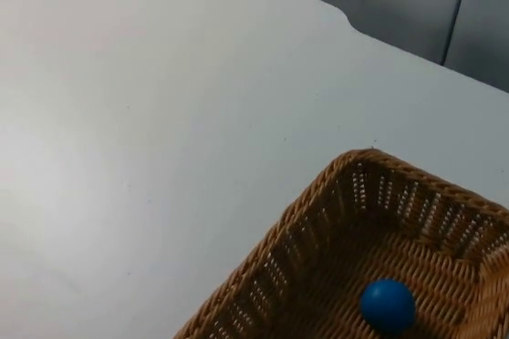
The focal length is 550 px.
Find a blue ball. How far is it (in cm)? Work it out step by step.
Position in the image: (388, 304)
Edges: (360, 307), (414, 307)
Apparent size = 414 − 360 = 54 px
Real size ≈ 4.4 cm
Distance = focal length × real size ÷ apparent size = 550 × 4.4 ÷ 54 = 44.8 cm
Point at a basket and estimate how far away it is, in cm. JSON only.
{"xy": [376, 218], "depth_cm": 55.3}
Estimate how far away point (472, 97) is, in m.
0.680
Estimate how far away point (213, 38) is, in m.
0.751
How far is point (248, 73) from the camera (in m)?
0.707
